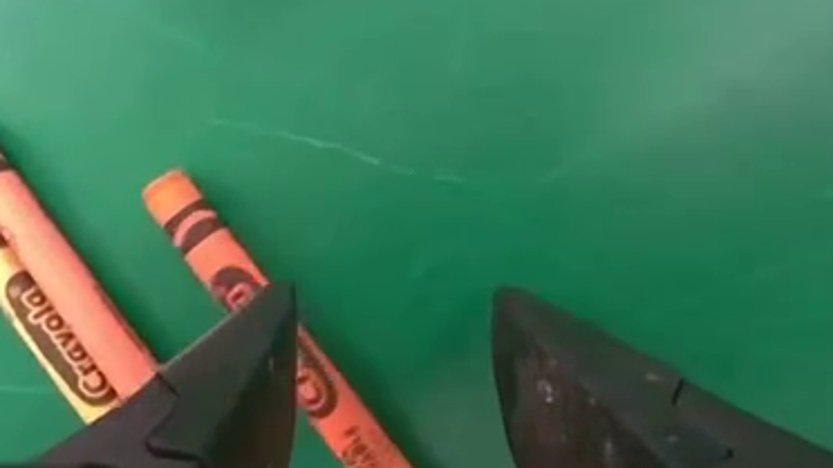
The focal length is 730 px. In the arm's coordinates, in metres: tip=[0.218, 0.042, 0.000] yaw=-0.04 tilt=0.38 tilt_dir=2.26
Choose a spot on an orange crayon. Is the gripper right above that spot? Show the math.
Orange crayon: pixel (359, 442)
Where the gripper would land: (408, 303)
Offset right in the image ≈ -0.007 m
Offset up in the image ≈ -0.023 m
Image right, in the arm's axes = (cos(yaw), sin(yaw)) = (cos(-0.04), sin(-0.04)) = (0.999, -0.040)
Image up, in the arm's axes = (-sin(yaw), cos(yaw)) = (0.040, 0.999)
Move = offset right × image right + offset up × image up = -0.007 × (0.999, -0.040) + (-0.023) × (0.040, 0.999) = (-0.008, -0.023) m
Goal = tip + move = (0.218, 0.042) + (-0.008, -0.023) = (0.210, 0.019) m
Length of the move = √((-0.008)² + (-0.023)²) = 0.024 m
Lined up (within 0.02 m)? 0.024 ≥ 0.02, so no
